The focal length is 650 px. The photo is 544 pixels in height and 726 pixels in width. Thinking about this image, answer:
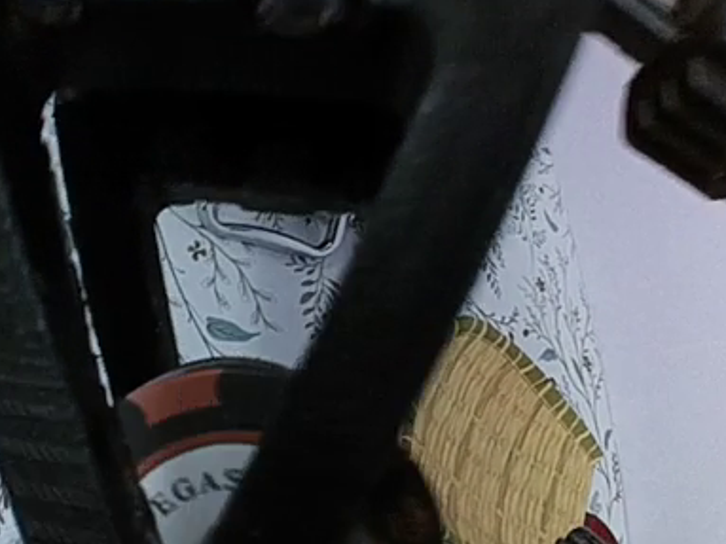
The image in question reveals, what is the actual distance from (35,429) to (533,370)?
46.7cm

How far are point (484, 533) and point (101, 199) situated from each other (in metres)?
0.39

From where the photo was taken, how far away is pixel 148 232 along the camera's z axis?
9.4 centimetres

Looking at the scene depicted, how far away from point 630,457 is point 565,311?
15.8cm

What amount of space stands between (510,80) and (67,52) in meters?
0.04

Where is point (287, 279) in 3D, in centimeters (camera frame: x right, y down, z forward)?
(-4.8, 0.5, 40.7)

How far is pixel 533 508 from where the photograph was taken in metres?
0.45

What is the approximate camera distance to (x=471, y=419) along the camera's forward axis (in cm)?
45.7

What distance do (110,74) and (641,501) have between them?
62.5 cm

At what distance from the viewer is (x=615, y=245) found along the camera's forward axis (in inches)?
25.19

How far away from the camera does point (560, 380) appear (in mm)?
566

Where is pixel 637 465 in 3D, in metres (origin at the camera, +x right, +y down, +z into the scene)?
(0.266, 0.186, 0.567)

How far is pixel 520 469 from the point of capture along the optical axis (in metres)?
0.47

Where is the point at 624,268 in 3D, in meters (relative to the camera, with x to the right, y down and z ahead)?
(0.268, -0.002, 0.625)

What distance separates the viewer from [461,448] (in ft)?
1.45

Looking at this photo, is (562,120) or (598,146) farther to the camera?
(562,120)

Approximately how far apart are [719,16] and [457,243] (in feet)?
0.17

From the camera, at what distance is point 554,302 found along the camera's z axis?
1.984 ft

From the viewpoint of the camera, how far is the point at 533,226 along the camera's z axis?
632mm

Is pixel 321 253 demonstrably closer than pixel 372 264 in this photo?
No

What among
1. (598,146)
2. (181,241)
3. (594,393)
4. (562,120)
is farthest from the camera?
(562,120)

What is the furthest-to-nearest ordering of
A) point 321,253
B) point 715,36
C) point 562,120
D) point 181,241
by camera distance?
point 562,120, point 321,253, point 181,241, point 715,36

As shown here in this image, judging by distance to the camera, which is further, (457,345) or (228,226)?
(457,345)
